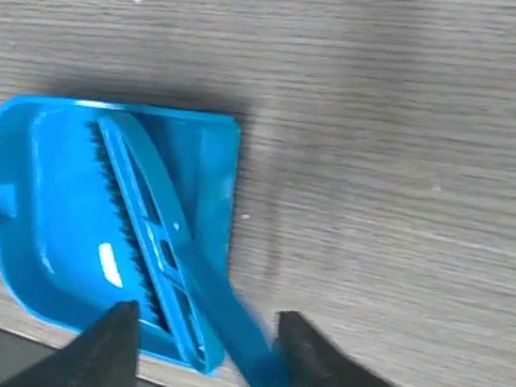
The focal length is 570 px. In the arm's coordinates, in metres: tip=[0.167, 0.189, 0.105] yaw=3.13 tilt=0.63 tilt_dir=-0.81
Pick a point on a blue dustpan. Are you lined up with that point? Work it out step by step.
Blue dustpan: at (44, 194)
Going straight down, the gripper lands at: (316, 207)
Error right in the image ≈ -0.129 m
Error up in the image ≈ -0.012 m, after correcting for the viewing angle (in raw pixels, the point is above the landing spot)
Image right, in the arm's axes = (cos(yaw), sin(yaw)) = (cos(3.13), sin(3.13)) = (-1.000, 0.012)
Image up, in the arm's axes = (-sin(yaw), cos(yaw)) = (-0.012, -1.000)
Move = error right × image right + error up × image up = -0.129 × (-1.000, 0.012) + (-0.012) × (-0.012, -1.000) = (0.129, 0.010) m
Target = tip + move = (0.167, 0.189) + (0.129, 0.010) = (0.296, 0.199) m
Length of the move = √(0.129² + 0.010²) = 0.129 m
Lined up (within 0.02 m)? 0.129 ≥ 0.02, so no
